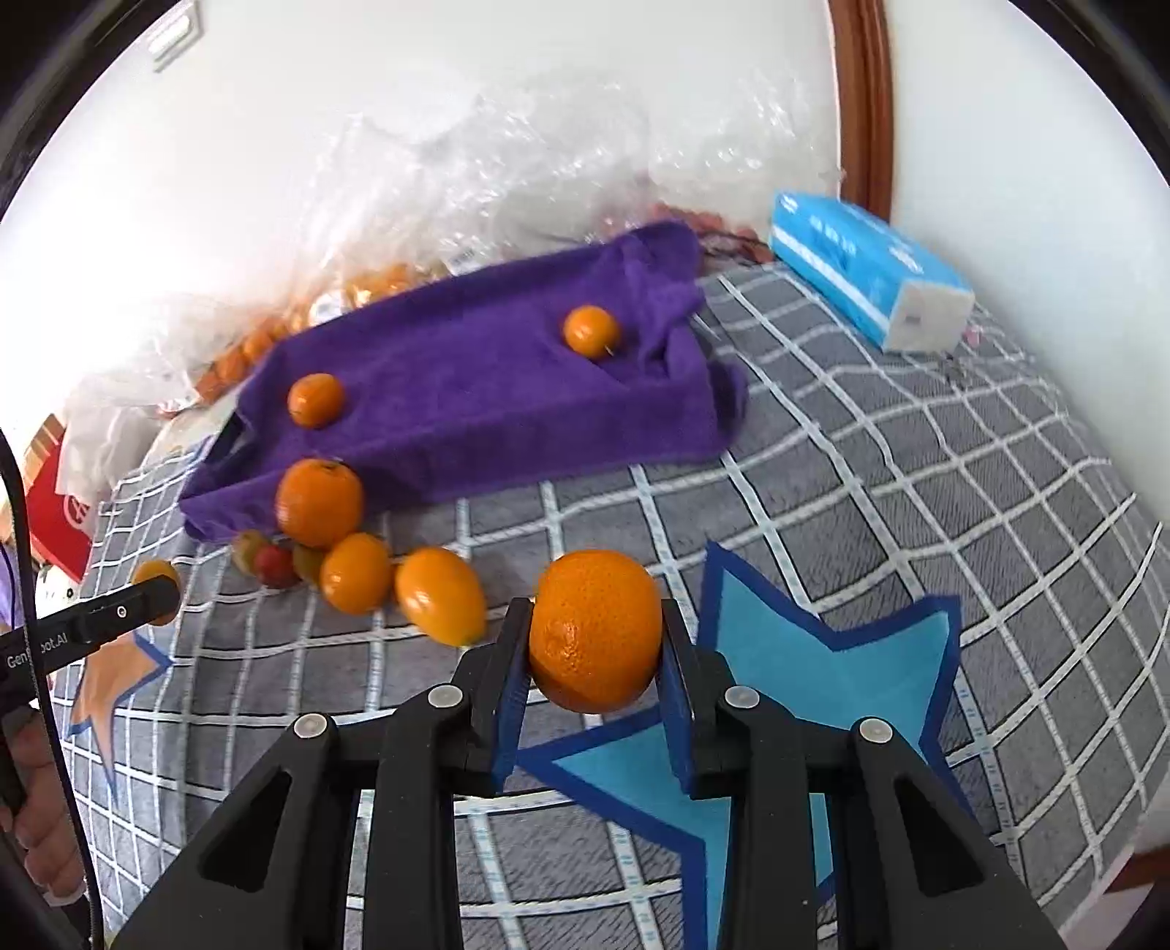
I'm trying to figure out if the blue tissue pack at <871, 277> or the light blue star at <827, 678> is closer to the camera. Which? The nearer one is the light blue star.
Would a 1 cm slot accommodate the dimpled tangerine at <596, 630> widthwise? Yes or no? no
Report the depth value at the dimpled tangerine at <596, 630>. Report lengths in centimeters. That's 9.5 cm.
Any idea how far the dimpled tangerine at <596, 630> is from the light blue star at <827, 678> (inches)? It comes to 3.6 in.
